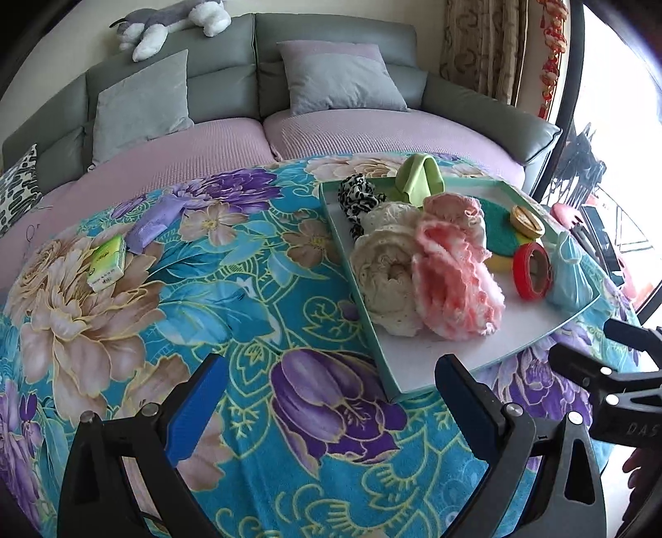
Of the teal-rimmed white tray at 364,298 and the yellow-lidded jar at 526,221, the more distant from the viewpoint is the yellow-lidded jar.
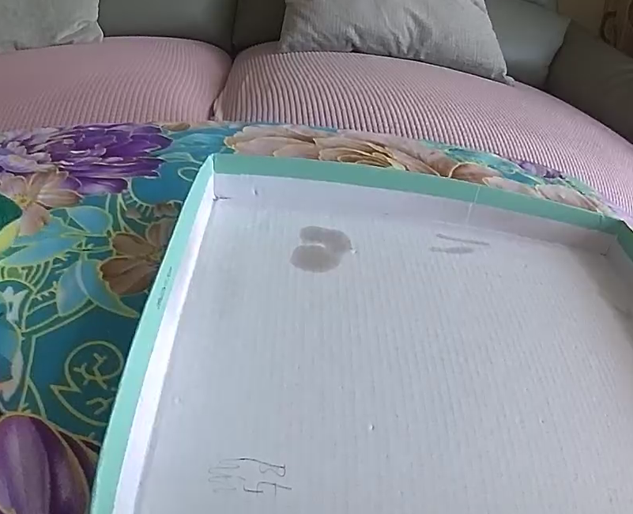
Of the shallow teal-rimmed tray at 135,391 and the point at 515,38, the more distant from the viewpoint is the point at 515,38.
